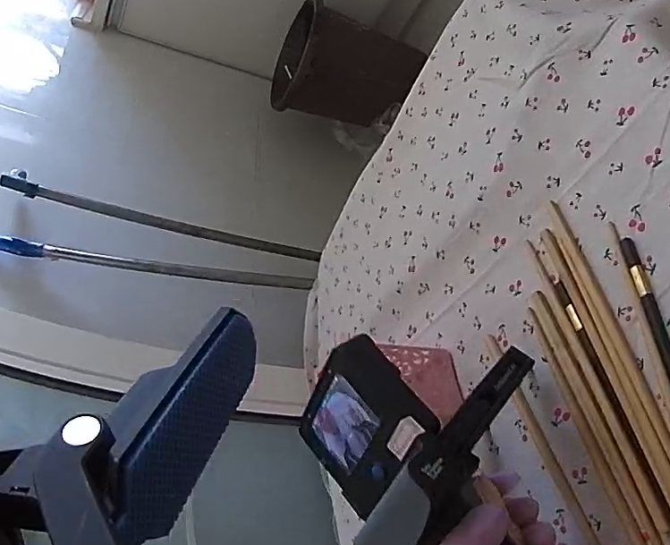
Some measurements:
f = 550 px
The camera is separated from the spot at (x=651, y=210) by 11.8 inches.
The estimated depth of the spot at (x=254, y=288) from the camera is 39.8 inches.
Seen from the camera, the spot at (x=290, y=266) lies at a depth of 42.7 inches.
From the lens, the spot at (x=495, y=270) is about 17.4 inches away.
